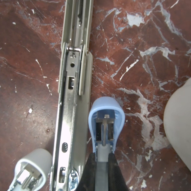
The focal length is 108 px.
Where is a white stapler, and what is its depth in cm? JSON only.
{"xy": [30, 165], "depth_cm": 8.6}
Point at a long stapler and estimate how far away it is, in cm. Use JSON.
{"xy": [70, 99], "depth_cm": 10.1}
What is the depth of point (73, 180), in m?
0.114
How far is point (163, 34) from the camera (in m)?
0.129
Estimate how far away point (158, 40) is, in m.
0.129
